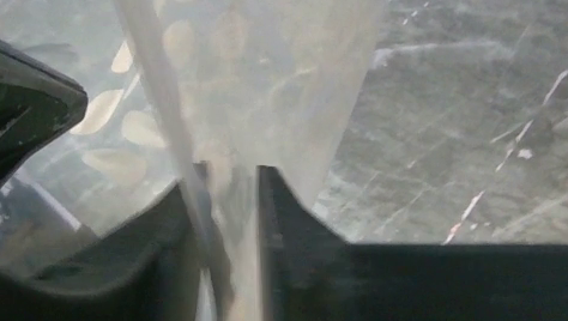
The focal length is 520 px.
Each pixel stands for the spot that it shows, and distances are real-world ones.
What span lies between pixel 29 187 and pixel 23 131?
0.372 m

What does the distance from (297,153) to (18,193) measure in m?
0.283

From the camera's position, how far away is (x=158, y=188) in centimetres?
45.0

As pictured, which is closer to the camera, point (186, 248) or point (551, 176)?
point (186, 248)

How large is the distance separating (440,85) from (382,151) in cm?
6.3

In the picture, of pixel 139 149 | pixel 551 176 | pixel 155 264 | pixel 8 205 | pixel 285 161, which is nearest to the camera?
pixel 155 264

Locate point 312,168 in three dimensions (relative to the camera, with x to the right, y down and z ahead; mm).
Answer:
(21, 5, 407)

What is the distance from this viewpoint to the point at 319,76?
1.338 feet

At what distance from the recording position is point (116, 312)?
0.162 feet

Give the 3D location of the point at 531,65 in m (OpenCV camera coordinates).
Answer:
(0.170, -0.066, 0.363)

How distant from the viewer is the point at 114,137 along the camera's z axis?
46.5cm

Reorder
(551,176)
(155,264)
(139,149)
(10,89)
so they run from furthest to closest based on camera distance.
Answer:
(139,149), (551,176), (10,89), (155,264)

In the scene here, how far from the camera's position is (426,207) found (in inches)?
15.05

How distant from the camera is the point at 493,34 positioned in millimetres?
371

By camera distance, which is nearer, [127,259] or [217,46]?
[127,259]

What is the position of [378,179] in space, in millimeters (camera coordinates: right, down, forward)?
(69, 13, 393)

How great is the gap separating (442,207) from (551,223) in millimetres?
69

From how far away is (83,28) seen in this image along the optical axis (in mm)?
480

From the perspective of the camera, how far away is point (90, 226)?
1.541 ft

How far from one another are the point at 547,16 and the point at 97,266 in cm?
37.1

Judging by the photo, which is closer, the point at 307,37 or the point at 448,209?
the point at 448,209

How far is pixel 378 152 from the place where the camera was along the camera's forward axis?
39.4 centimetres

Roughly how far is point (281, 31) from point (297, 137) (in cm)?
8.7
